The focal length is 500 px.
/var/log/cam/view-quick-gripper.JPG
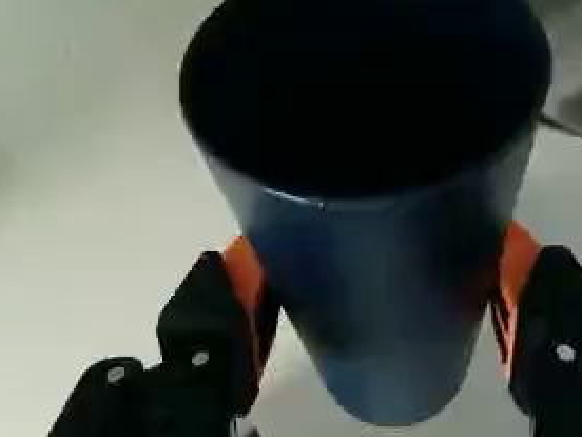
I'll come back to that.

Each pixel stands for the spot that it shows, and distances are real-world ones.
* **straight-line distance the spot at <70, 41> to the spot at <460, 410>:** 18.3 inches
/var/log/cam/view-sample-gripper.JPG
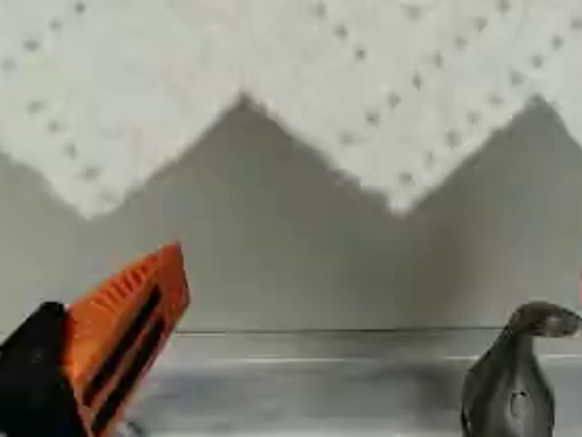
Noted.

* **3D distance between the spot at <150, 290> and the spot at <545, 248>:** 10.6 inches
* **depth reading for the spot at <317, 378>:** 16.3 inches
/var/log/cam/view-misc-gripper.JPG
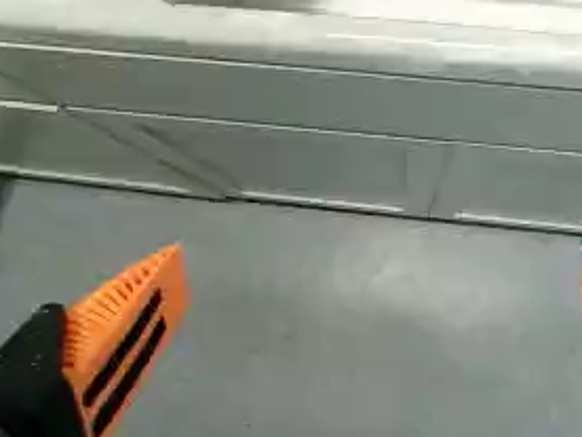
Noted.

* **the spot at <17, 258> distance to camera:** 52.8 inches
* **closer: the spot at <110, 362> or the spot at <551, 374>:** the spot at <110, 362>
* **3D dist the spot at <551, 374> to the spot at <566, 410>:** 2.9 inches
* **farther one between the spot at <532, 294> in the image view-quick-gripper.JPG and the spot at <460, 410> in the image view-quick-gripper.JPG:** the spot at <460, 410> in the image view-quick-gripper.JPG
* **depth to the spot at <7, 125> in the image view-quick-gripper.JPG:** 17.6 inches
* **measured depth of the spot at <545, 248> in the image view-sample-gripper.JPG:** 13.0 inches
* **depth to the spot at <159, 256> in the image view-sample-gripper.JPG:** 7.0 inches
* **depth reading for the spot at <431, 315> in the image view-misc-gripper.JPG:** 44.6 inches
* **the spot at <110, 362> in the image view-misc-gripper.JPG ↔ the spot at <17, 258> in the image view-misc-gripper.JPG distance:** 52.1 inches
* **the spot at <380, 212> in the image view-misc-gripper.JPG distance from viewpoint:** 45.1 inches
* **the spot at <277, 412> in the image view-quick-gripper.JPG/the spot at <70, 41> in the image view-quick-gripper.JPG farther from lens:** the spot at <277, 412> in the image view-quick-gripper.JPG
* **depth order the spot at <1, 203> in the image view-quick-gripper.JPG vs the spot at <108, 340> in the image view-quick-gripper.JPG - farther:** the spot at <108, 340> in the image view-quick-gripper.JPG
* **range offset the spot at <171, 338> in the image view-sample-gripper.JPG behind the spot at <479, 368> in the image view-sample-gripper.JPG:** 6.6 inches
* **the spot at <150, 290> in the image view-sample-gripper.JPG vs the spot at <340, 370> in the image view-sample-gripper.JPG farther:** the spot at <340, 370> in the image view-sample-gripper.JPG
